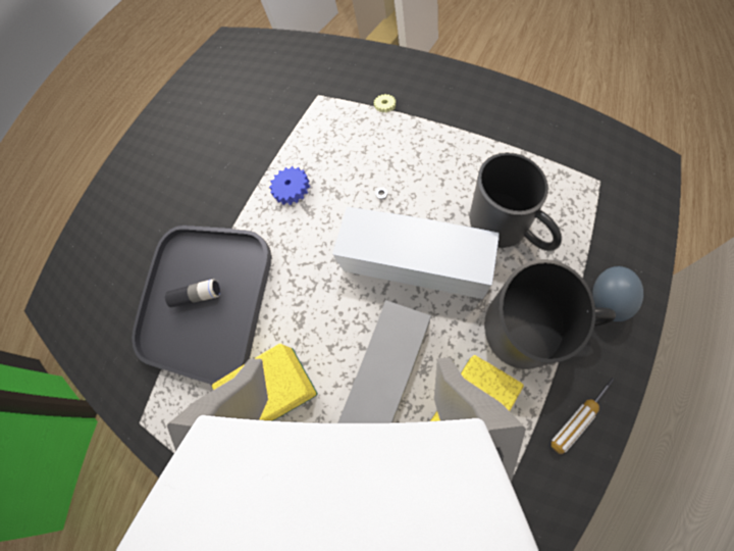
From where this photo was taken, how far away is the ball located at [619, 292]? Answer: 11.5 inches.
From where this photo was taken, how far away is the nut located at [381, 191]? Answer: 16.4 inches.
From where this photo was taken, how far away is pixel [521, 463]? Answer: 12.0 inches.
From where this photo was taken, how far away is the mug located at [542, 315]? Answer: 13.5 inches.
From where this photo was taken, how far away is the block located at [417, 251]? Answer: 13.2 inches.
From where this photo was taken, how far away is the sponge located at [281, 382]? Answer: 13.0 inches.
